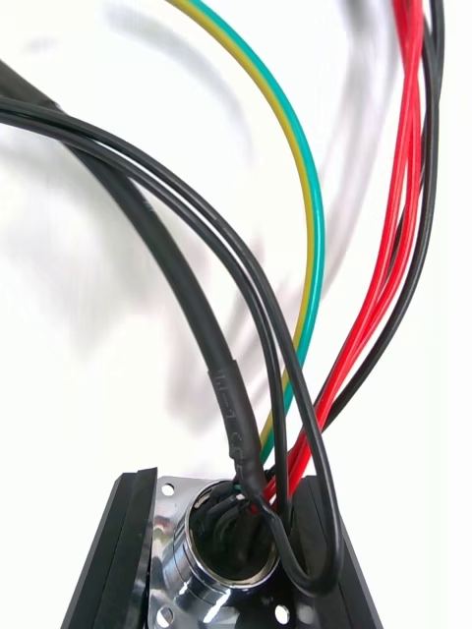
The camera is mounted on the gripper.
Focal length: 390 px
By my estimate, the spot at (163, 539) is 8.8 centimetres from the camera.
Measured in 3D, the distance from the spot at (145, 298) to the spot at (99, 231) is 2.0 centimetres.
The camera sees the spot at (340, 446) at a depth of 11.9 centimetres.
